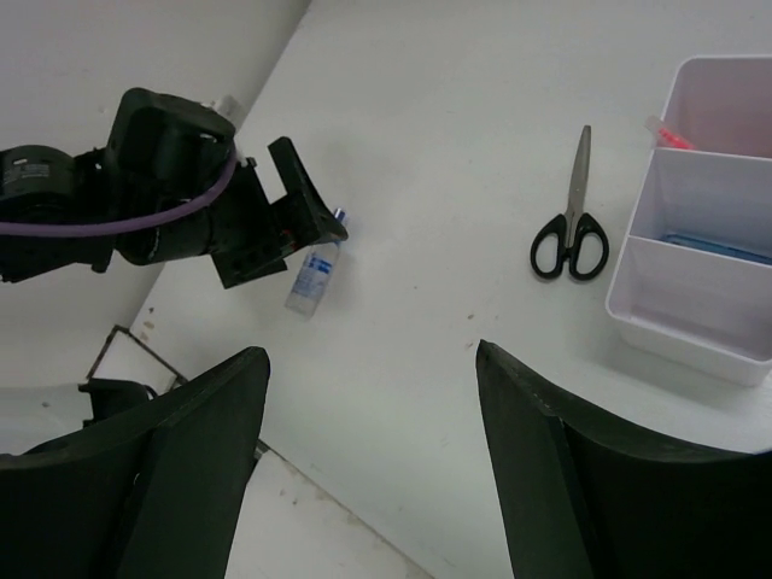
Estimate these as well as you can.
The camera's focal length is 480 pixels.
range to the pink pen @ x=667, y=134 from gripper tips: 24cm
